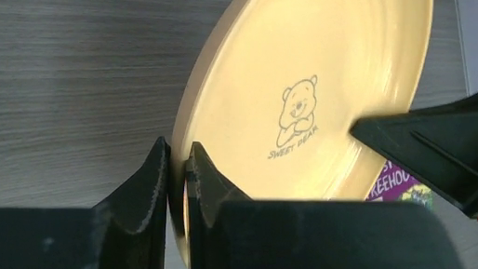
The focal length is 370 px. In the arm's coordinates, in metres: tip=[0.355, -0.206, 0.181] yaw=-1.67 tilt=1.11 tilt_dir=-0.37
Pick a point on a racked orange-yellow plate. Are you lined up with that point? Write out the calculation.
Racked orange-yellow plate: pixel (315, 48)
Where the gripper would land if lowered vertically: (84, 154)
Gap right in the picture ≈ 0.079 m
Gap up in the picture ≈ 0.053 m
Picture right, in the arm's axes = (cos(yaw), sin(yaw)) = (cos(-1.67), sin(-1.67)) = (-0.099, -0.995)
Picture up, in the arm's axes = (-sin(yaw), cos(yaw)) = (0.995, -0.099)
Move = gap right · picture right + gap up · picture up = 0.079 · (-0.099, -0.995) + 0.053 · (0.995, -0.099) = (0.045, -0.084) m
Target = tip + move = (0.355, -0.206) + (0.045, -0.084) = (0.400, -0.290) m
Distance to move = √(0.045² + (-0.084)²) = 0.095 m
Lined up (within 0.02 m)? 0.095 ≥ 0.02, so no
